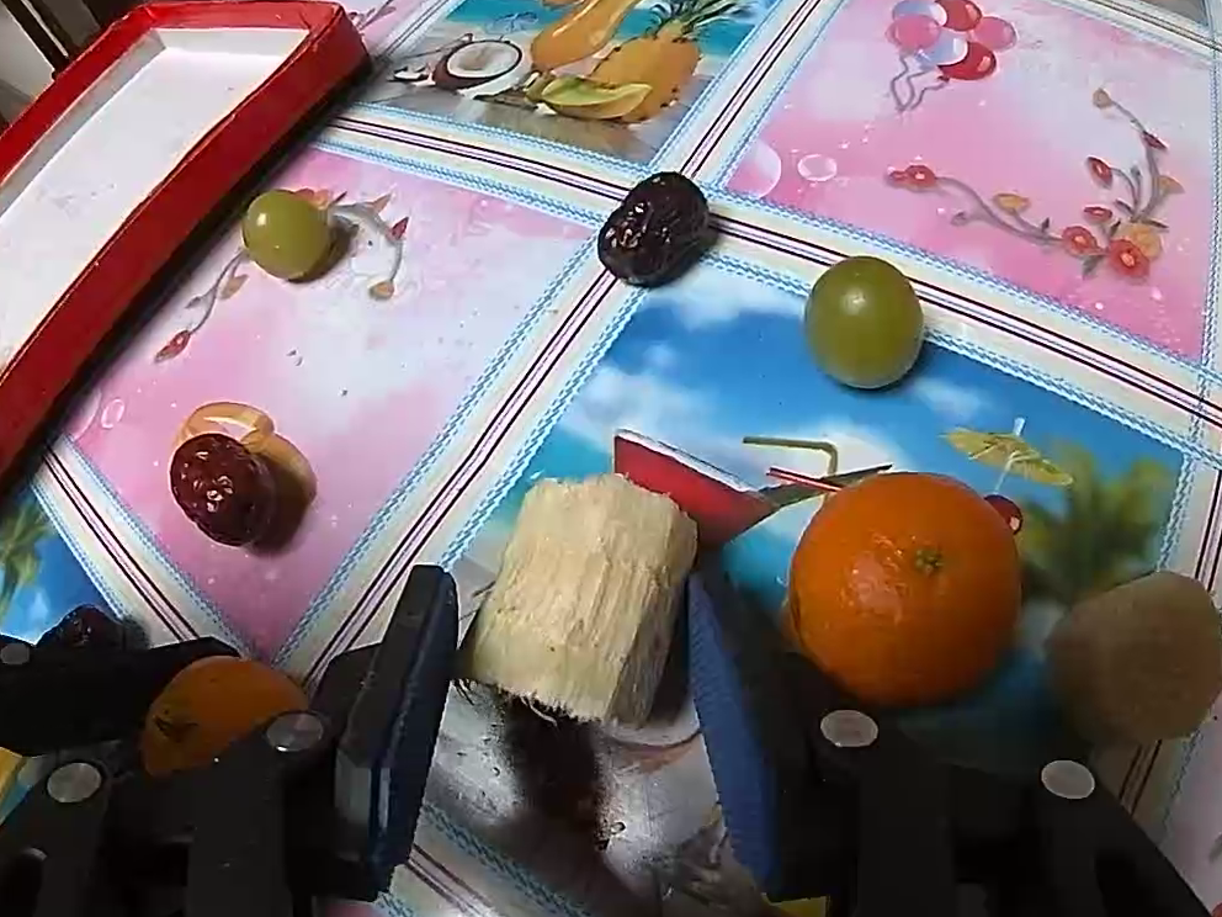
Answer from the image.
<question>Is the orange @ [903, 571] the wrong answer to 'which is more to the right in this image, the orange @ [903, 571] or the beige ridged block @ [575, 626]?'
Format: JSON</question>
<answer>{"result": "no"}</answer>
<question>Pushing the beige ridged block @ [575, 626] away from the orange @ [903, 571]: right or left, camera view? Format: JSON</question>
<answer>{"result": "left"}</answer>
